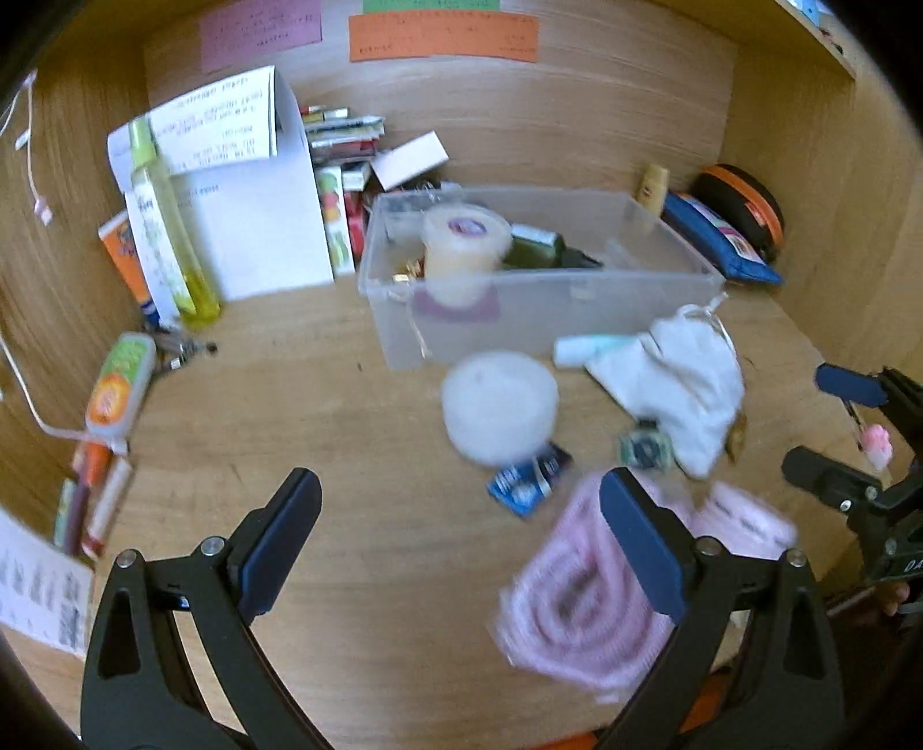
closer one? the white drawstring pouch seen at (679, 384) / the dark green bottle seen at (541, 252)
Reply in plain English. The nearer one is the white drawstring pouch.
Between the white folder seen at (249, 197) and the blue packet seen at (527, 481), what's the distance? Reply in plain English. Just about 31cm.
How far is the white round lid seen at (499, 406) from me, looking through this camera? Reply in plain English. 18cm from the camera.
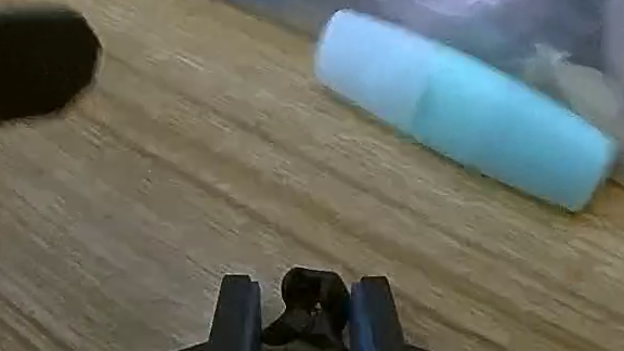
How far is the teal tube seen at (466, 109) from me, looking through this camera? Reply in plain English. 14cm from the camera.
